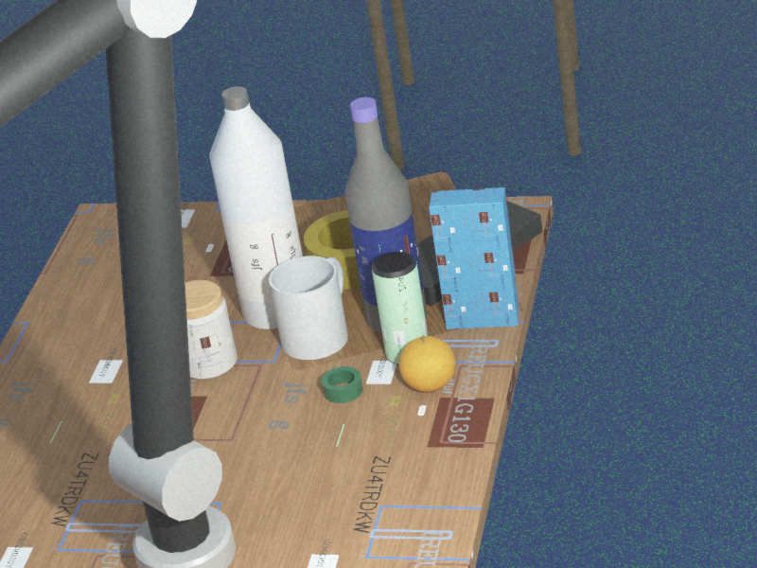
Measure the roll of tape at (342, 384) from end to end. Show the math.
Real size ≈ 4.5 cm
Edge pixels: (322, 388), (360, 381)
Size in pixels = √((360 − 322)² + (388 − 381)²) = 39 px
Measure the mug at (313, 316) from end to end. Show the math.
Real size ≈ 12.6 cm
Edge pixels: (301, 256), (321, 356)
Size in pixels = √((321 − 301)² + (356 − 256)²) = 102 px
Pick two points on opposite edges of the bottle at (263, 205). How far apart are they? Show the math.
Real size ≈ 8.6 cm
Edge pixels: (222, 214), (291, 200)
Size in pixels = √((291 − 222)² + (214 − 200)²) = 70 px
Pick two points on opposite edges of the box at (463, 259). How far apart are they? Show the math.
Real size ≈ 9.0 cm
Edge pixels: (437, 263), (512, 254)
Size in pixels = √((512 − 437)² + (263 − 254)²) = 76 px
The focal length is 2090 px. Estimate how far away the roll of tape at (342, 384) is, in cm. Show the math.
Distance = focal length × real size ÷ size in pixels = 2090 × 4.5 ÷ 39 = 241.2 cm
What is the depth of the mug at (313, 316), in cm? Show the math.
Distance = focal length × real size ÷ size in pixels = 2090 × 12.6 ÷ 102 = 258.2 cm
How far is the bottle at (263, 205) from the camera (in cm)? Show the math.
Distance = focal length × real size ÷ size in pixels = 2090 × 8.6 ÷ 70 = 256.8 cm
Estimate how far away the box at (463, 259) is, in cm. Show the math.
Distance = focal length × real size ÷ size in pixels = 2090 × 9.0 ÷ 76 = 247.5 cm
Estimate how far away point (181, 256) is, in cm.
207.0
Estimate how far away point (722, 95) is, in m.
4.58
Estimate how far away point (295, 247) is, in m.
2.56
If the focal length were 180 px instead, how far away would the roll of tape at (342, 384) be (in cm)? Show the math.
Distance = focal length × real size ÷ size in pixels = 180 × 4.5 ÷ 39 = 20.8 cm
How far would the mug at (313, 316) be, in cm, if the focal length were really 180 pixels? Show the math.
Distance = focal length × real size ÷ size in pixels = 180 × 12.6 ÷ 102 = 22.2 cm
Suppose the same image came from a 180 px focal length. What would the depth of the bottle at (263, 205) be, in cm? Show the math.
Distance = focal length × real size ÷ size in pixels = 180 × 8.6 ÷ 70 = 22.1 cm
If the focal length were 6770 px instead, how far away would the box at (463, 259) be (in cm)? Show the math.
Distance = focal length × real size ÷ size in pixels = 6770 × 9.0 ÷ 76 = 801.7 cm
